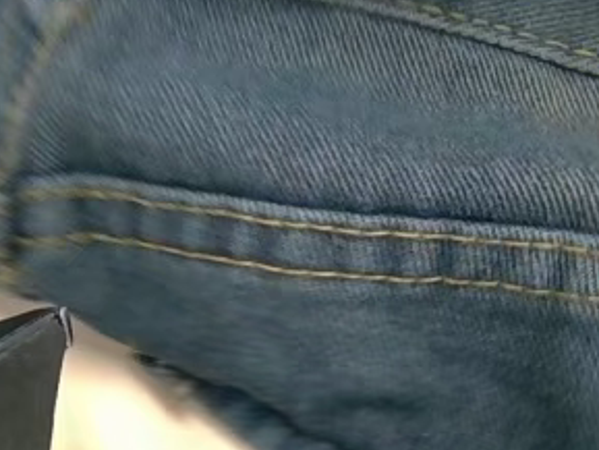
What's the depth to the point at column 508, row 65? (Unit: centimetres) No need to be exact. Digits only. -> 12
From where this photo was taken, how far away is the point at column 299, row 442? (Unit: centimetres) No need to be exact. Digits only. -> 13
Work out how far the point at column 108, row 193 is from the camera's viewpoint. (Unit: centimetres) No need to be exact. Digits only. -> 12
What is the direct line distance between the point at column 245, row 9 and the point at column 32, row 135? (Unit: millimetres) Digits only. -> 37
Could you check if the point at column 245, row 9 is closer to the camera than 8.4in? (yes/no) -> Yes.
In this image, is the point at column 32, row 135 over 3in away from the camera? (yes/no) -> Yes.
